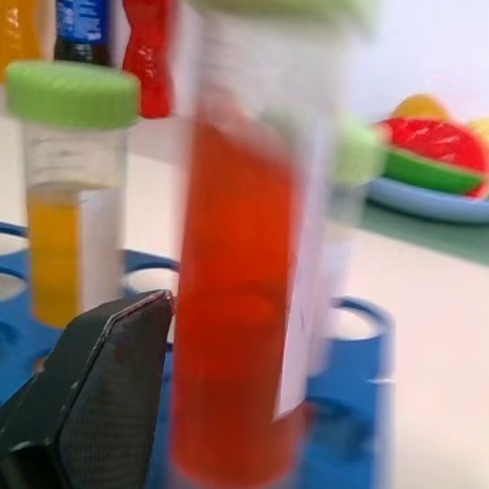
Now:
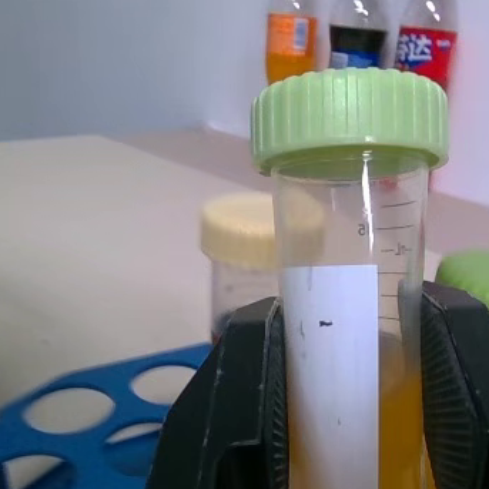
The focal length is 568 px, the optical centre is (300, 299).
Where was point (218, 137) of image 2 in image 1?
out of view
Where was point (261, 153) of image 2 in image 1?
moved
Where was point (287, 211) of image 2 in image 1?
moved
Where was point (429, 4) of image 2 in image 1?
out of view
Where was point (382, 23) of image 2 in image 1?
out of view
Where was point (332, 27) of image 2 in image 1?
out of view
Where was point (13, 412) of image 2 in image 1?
out of view
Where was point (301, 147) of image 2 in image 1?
moved
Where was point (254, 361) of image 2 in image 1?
on the gripper
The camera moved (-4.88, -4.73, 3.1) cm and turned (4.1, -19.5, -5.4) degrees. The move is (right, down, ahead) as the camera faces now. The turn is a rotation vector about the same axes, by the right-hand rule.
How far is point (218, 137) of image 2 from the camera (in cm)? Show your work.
In image 1: out of view, so can't triangulate
Depth by eye ≈ 84.6 cm
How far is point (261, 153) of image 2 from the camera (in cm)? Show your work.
In image 1: it moved, so can't triangulate
Depth by eye ≈ 8.6 cm
